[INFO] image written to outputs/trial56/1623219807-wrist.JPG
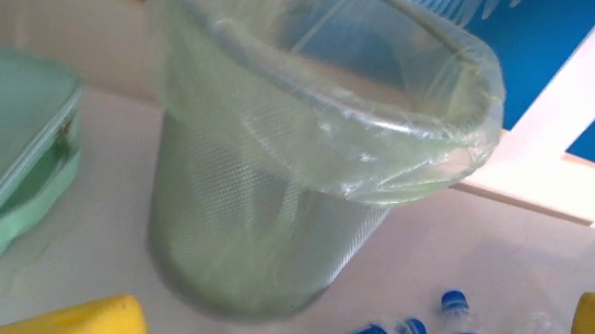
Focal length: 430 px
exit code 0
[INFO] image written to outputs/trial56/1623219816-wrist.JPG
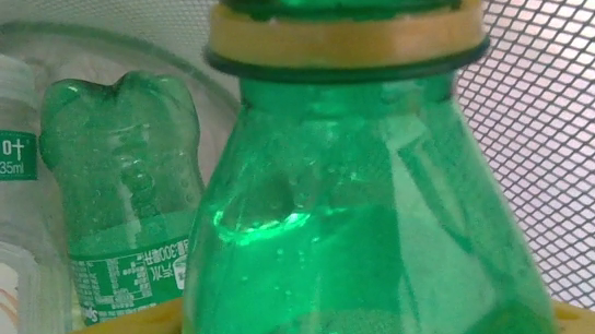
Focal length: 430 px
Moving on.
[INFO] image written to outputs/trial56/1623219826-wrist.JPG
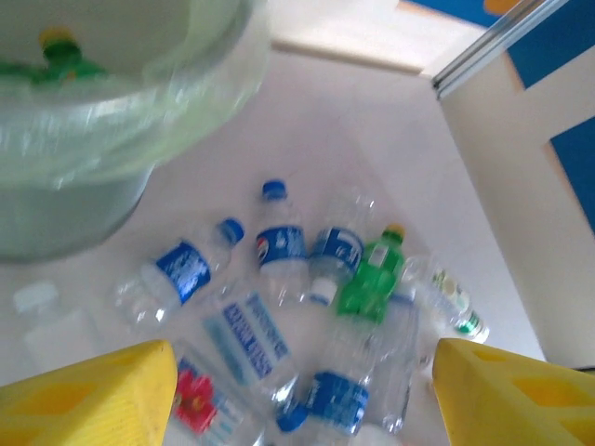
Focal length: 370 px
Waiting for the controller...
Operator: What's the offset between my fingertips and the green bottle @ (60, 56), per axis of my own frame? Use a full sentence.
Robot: The displacement from the fingertips to the green bottle @ (60, 56) in the end-effector frame is 226 mm to the left, 66 mm up and 302 mm forward.
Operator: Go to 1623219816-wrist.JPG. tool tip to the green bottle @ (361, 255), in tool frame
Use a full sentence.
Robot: The three-part move needed to put the fingertips on the green bottle @ (361, 255) is 0 mm to the right, 30 mm up and 17 mm back.
